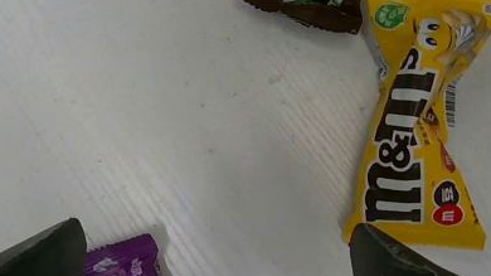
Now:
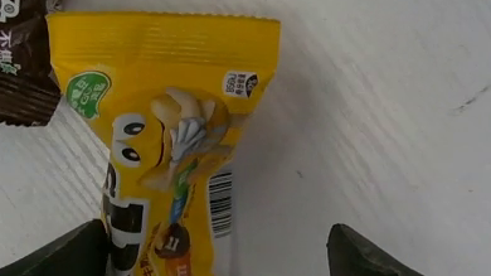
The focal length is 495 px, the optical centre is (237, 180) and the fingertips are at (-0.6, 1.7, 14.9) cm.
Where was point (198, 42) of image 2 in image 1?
out of view
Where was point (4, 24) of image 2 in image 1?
out of view
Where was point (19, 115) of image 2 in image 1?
[340, 27]
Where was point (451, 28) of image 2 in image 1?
out of view
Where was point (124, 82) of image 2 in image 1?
[420, 5]
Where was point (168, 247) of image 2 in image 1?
[428, 118]
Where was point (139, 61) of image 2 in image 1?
out of view
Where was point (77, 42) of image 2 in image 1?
out of view
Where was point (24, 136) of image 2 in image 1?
[316, 57]
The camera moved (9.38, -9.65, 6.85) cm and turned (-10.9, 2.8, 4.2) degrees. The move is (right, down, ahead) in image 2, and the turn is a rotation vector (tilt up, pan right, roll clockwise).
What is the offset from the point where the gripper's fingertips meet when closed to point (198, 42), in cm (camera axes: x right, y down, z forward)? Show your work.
In image 1: out of view, so can't triangulate
Depth by eye: about 13.2 cm
Right of the camera = (x - centre x) * depth / focal length = (198 - 237) * 13.2 / 495 = -1.0 cm
Down from the camera = (y - centre y) * depth / focal length = (42 - 180) * 13.2 / 495 = -3.7 cm
Offset = (right, down, depth) - fingertips = (-1.0, -3.7, 13.2) - (-0.6, 1.7, 14.9) = (-0.4, -5.4, -1.7) cm
Between the fingers? no
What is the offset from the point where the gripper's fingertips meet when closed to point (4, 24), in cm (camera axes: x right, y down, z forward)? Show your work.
In image 1: out of view, so can't triangulate
Depth by eye: about 13.4 cm
Right of the camera = (x - centre x) * depth / focal length = (4 - 237) * 13.4 / 495 = -6.3 cm
Down from the camera = (y - centre y) * depth / focal length = (24 - 180) * 13.4 / 495 = -4.2 cm
Offset = (right, down, depth) - fingertips = (-6.3, -4.2, 13.4) - (-0.6, 1.7, 14.9) = (-5.7, -5.9, -1.5) cm
Between the fingers? no
